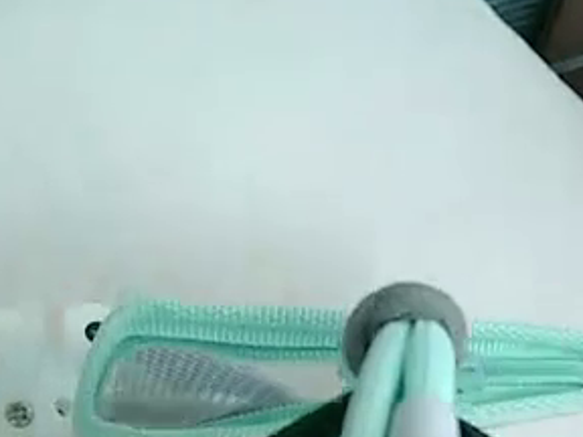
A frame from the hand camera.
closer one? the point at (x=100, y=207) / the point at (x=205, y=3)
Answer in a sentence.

The point at (x=100, y=207) sits closer.

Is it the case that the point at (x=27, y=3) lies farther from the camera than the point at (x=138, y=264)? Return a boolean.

True

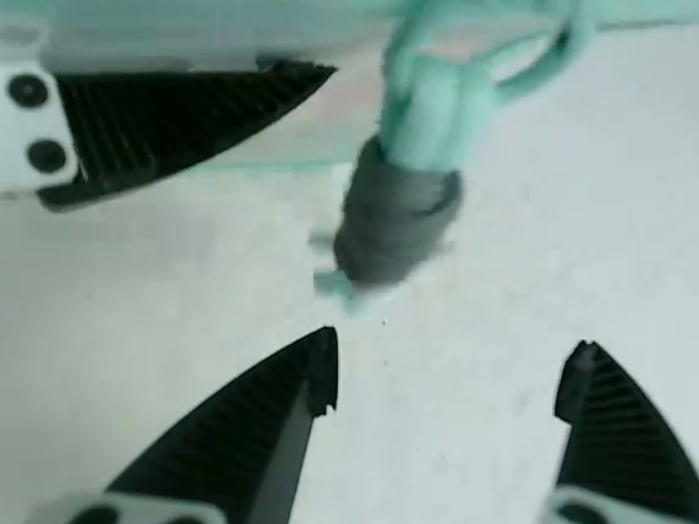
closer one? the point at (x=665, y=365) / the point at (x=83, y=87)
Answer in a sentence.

The point at (x=83, y=87) sits closer.

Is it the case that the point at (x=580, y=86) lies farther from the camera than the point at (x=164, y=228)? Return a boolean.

True

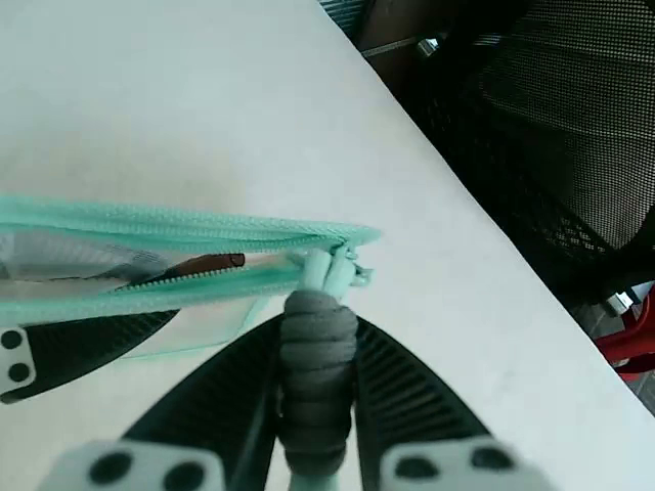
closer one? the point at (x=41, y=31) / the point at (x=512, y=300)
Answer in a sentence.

The point at (x=41, y=31) sits closer.

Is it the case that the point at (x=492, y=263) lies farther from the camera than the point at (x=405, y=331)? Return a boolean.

True

